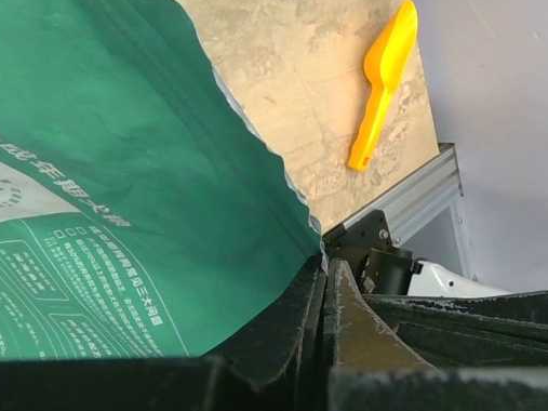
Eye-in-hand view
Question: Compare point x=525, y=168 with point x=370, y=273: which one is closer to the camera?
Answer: Point x=370, y=273

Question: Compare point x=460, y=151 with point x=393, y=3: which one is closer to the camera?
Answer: Point x=393, y=3

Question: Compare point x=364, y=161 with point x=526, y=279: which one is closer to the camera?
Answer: Point x=364, y=161

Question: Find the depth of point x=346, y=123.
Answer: About 0.604 m

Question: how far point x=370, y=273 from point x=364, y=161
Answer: About 0.156 m

